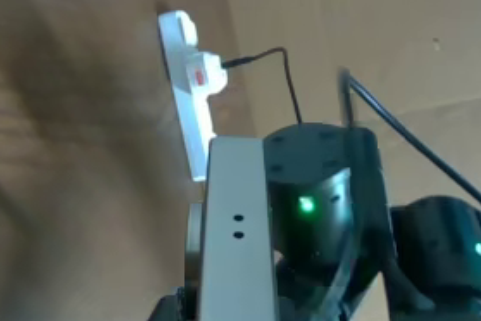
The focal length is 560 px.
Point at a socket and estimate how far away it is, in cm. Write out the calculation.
Position in the image: (190, 90)
Endpoints: (174, 99), (225, 87)
Size in the image = sqrt((225 - 174)**2 + (99 - 87)**2) = 52 px
Real size ~ 6.3 cm
Distance from the camera = focal length * real size / size in the image = 560 * 6.3 / 52 = 67.8 cm
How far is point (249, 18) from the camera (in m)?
1.10
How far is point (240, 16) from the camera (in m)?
1.10
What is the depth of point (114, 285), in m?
0.45
